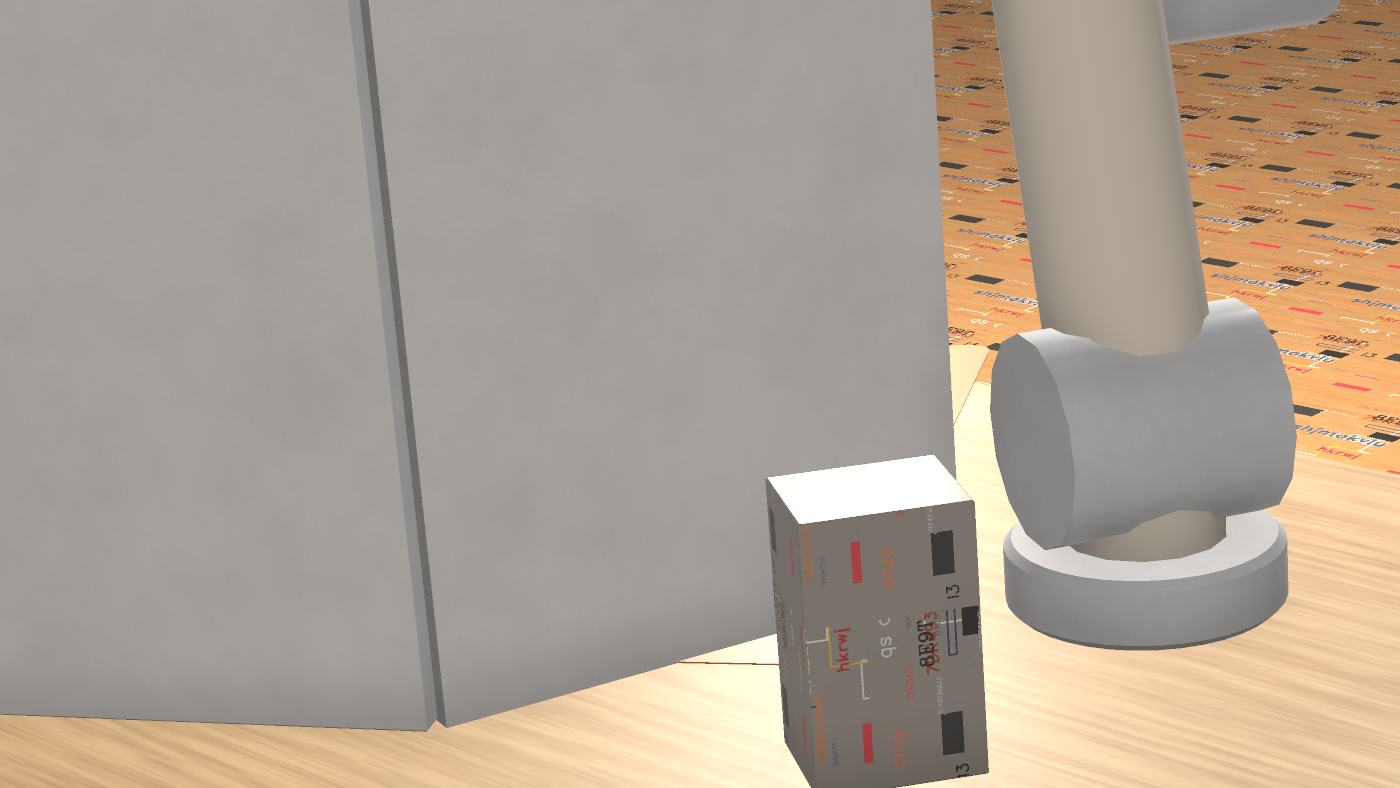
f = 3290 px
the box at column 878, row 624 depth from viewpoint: 1.39m
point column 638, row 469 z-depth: 1.53m
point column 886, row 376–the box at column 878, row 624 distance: 0.22m
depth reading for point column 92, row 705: 1.55m
